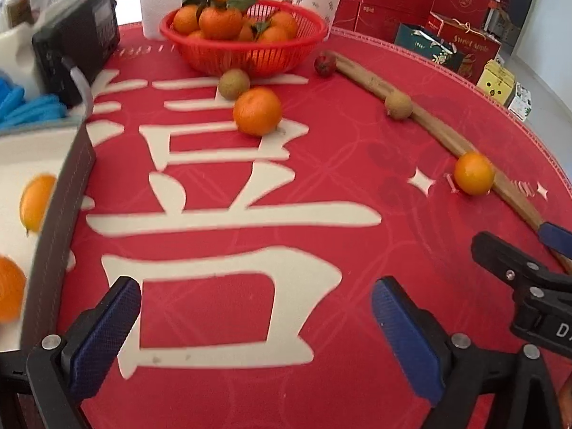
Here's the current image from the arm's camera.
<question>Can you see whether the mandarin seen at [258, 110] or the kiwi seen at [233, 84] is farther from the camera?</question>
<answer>kiwi</answer>
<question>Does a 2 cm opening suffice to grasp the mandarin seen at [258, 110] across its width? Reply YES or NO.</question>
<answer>NO</answer>
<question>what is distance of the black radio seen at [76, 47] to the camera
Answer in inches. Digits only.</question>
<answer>8.4</answer>
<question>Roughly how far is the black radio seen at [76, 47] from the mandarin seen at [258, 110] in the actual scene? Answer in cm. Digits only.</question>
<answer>19.2</answer>
